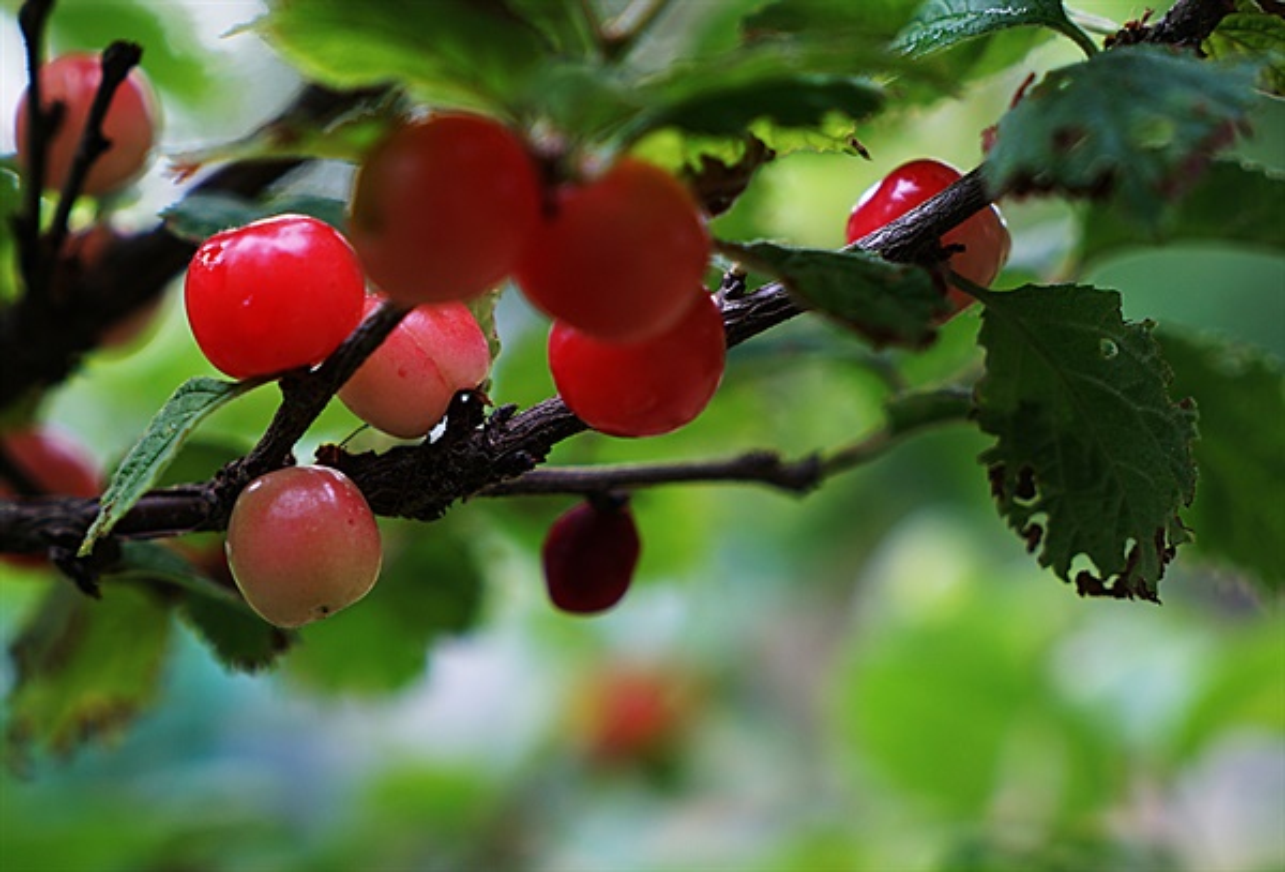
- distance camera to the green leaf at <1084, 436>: 7.3 inches
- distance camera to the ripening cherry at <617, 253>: 5.4 inches
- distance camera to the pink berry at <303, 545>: 6.4 inches
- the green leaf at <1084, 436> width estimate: 0.7 inches
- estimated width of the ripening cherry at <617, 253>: 0.5 inches
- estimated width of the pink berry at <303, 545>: 0.5 inches
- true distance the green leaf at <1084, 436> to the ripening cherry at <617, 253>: 2.4 inches
